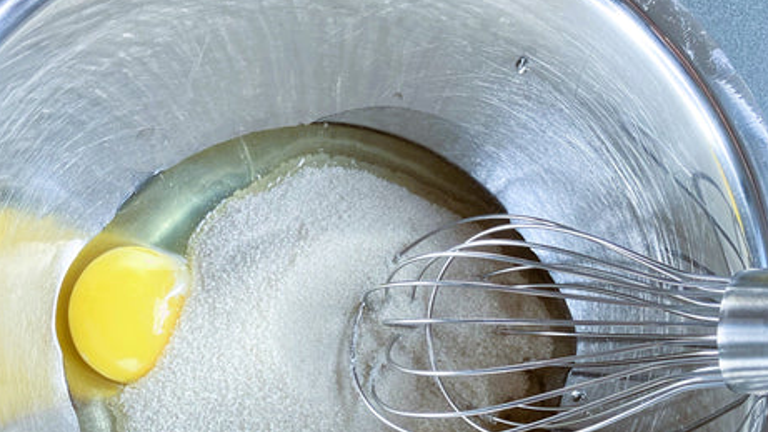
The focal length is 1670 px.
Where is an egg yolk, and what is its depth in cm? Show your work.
Location: (125, 309)
Edge pixels: (99, 372), (154, 249)
Span in pixels = √((154 − 99)² + (372 − 249)²) = 135 px
Physical span ≈ 3.8 cm
Distance = focal length × physical span ÷ span in pixels = 1670 × 3.8 ÷ 135 = 47.0 cm
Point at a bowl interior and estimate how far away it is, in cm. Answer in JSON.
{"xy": [292, 62], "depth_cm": 45.7}
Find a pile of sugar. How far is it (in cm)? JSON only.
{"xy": [272, 381], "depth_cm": 46.4}
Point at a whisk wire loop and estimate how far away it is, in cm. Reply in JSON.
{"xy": [530, 332], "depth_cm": 45.1}
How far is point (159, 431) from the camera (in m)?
0.469
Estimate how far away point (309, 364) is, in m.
0.467
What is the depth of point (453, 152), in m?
0.484
